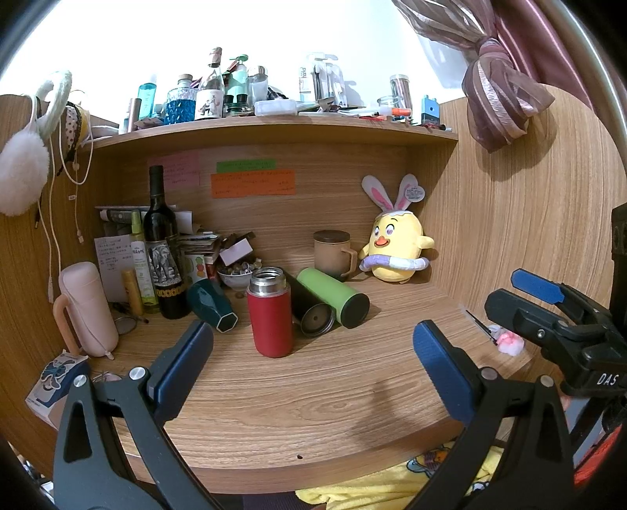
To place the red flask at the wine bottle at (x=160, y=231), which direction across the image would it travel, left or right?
left
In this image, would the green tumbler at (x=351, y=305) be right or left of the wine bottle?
right
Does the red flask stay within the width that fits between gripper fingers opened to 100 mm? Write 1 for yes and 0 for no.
1
